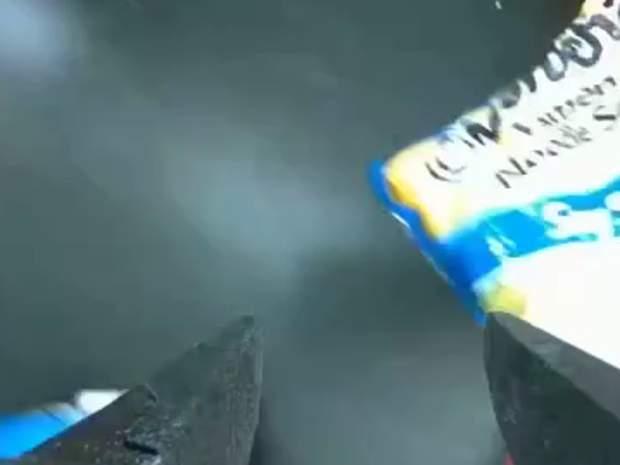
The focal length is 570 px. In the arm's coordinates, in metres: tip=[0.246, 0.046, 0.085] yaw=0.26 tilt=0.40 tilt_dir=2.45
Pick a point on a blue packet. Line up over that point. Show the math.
Blue packet: pixel (613, 165)
Where the gripper would land: (432, 294)
Offset right in the image: about 0.052 m
Offset up in the image: about 0.040 m
Image right, in the arm's axes = (cos(yaw), sin(yaw)) = (cos(0.26), sin(0.26)) = (0.966, 0.257)
Image up, in the arm's axes = (-sin(yaw), cos(yaw)) = (-0.257, 0.966)
Move = offset right * image right + offset up * image up = 0.052 * (0.966, 0.257) + 0.040 * (-0.257, 0.966) = (0.040, 0.052) m
New position = tip + move = (0.246, 0.046) + (0.040, 0.052) = (0.286, 0.098) m
Length of the move = sqrt(0.040^2 + 0.052^2) = 0.066 m
Lined up before the move (within 0.02 m)? 0.066 >= 0.02, so no
